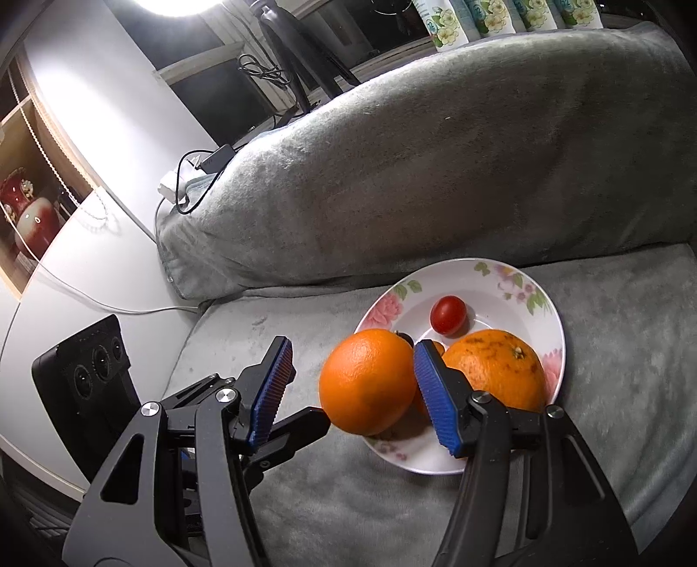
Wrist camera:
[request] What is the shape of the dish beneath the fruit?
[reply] Round
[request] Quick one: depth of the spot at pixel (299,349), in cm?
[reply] roughly 31.3 centimeters
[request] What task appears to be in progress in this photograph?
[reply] A gripper appears to be picking up or placing a piece of fruit at a plate.
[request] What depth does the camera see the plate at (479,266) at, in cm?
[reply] roughly 21.5 centimeters
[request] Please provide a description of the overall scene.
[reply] A black gripper with blue pads on its fingers reaches toward round orange fruit and a small red fruit at a floral-patterned dish. The dish rests on a surface covered in soft grey fabric, with a raised grey cushion behind it. In the background are a window, a bright light, a black stand, and a row of packages with a floral design.
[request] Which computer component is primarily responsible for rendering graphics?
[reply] The graphics processing unit (GPU)
